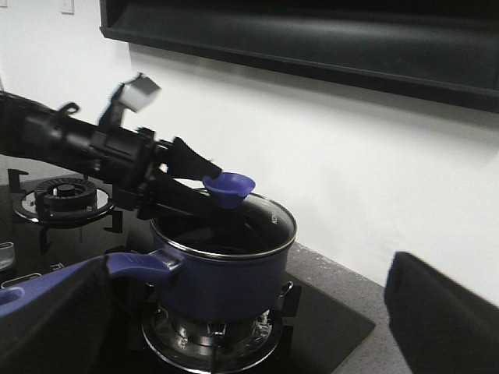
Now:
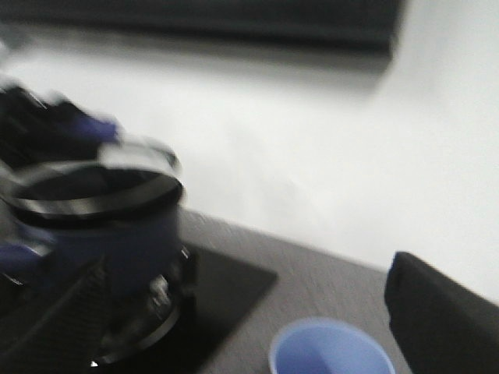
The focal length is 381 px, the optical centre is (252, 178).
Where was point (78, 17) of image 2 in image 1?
[213, 51]
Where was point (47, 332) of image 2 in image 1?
on the gripper
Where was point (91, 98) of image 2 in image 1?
[210, 120]
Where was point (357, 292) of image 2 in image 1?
hidden
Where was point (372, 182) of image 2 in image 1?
[488, 242]
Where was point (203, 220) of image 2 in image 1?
[299, 248]
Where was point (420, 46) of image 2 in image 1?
out of view
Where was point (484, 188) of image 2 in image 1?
out of view
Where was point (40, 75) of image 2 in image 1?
[169, 94]
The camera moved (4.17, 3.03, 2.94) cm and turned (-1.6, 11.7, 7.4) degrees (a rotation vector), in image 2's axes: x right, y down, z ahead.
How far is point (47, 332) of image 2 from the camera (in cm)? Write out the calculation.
In image 1: it moves with the camera, so can't triangulate
Depth ≈ 8.0 cm
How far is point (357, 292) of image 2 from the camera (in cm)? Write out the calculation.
In image 1: hidden, so can't triangulate
Depth ≈ 49.9 cm
